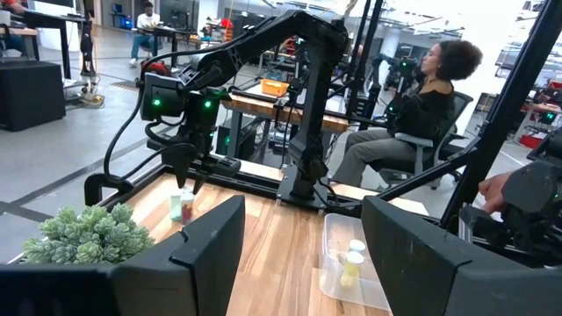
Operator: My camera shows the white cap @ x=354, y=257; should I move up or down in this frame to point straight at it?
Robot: down
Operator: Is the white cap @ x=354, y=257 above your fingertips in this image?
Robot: no
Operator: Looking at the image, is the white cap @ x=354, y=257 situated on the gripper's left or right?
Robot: right
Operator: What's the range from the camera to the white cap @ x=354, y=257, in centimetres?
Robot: approx. 46 cm
